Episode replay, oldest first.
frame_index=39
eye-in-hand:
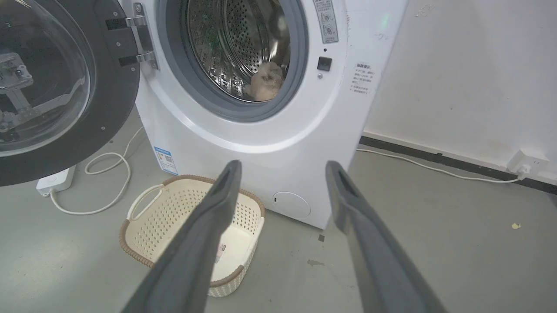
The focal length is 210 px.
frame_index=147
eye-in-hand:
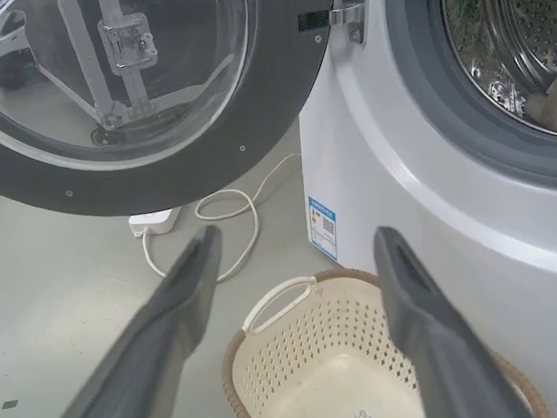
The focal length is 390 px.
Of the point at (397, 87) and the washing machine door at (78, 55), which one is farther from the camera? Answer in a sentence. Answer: The more distant is the point at (397, 87).
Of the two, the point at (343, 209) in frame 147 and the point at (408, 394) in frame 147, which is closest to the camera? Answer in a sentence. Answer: The point at (408, 394) in frame 147 is nearer the lens.
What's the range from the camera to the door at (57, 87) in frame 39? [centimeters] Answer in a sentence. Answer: I'd estimate 35.8 centimetres.
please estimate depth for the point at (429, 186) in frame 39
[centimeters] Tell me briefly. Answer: Somewhere near 83.1 centimetres.
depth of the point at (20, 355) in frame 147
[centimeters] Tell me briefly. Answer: 64.7 centimetres or so.
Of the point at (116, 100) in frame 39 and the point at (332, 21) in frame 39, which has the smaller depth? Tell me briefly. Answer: Looks like the point at (332, 21) in frame 39.
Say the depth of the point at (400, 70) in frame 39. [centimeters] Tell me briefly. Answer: Around 78.4 centimetres.
